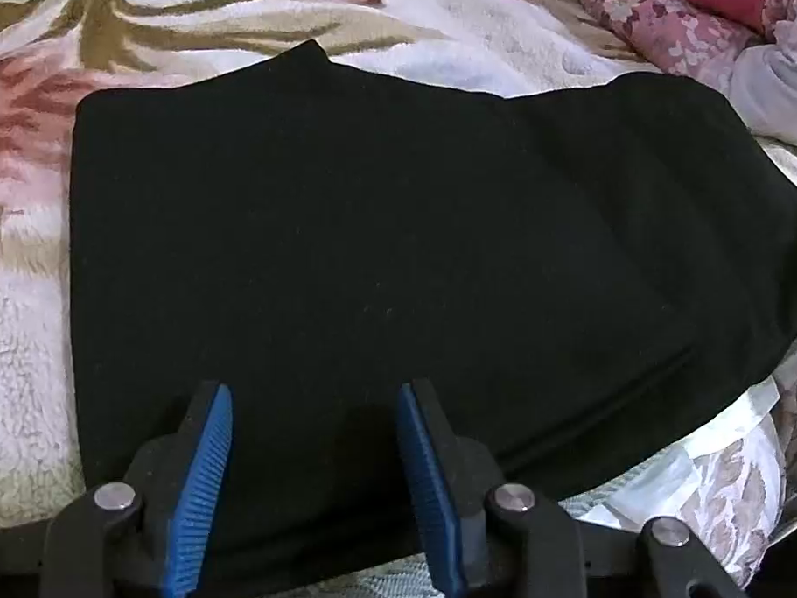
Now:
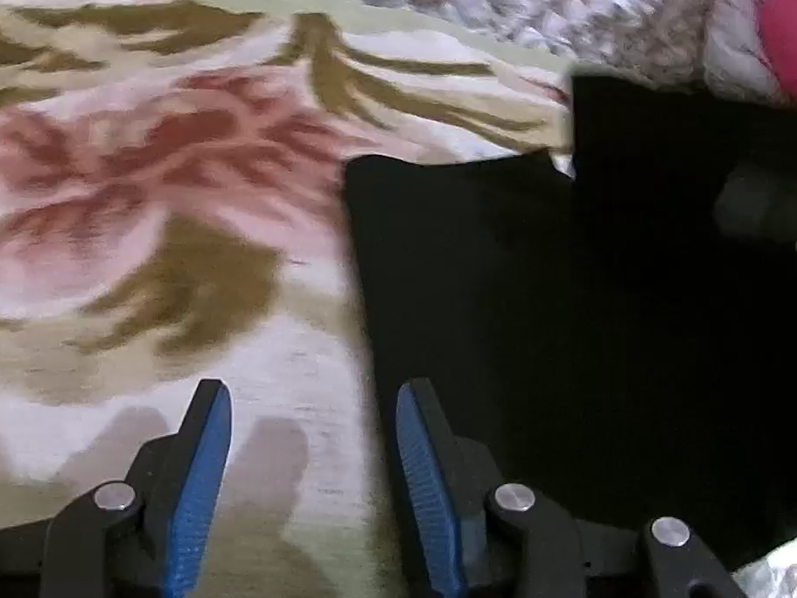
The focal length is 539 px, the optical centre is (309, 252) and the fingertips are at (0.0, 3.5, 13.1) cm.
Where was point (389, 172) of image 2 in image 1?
[120, 103]
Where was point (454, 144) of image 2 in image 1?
[221, 65]
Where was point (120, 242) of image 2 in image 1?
out of view
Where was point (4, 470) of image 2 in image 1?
out of view
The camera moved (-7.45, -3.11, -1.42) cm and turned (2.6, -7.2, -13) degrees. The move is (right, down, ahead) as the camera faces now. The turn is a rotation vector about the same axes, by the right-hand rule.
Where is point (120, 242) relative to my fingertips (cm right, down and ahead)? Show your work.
Same point in image 1: out of view, so can't triangulate
Depth by eye ≈ 20.1 cm
Right of the camera ≈ -7.4 cm
Down from the camera ≈ -0.4 cm
From the fingertips = (right, down, depth) - fingertips = (-7.4, -0.4, 20.1) - (0.0, 3.5, 13.1) = (-7.4, -3.9, 7.0) cm
Would closing now pinch that exact spot? no
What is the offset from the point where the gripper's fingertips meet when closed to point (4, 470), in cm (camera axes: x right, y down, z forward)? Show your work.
Same point in image 1: out of view, so can't triangulate
Depth by eye ≈ 12.5 cm
Right of the camera ≈ -8.6 cm
Down from the camera ≈ 6.1 cm
From the fingertips = (right, down, depth) - fingertips = (-8.6, 6.1, 12.5) - (0.0, 3.5, 13.1) = (-8.6, 2.6, -0.6) cm
Would closing now pinch that exact spot? no
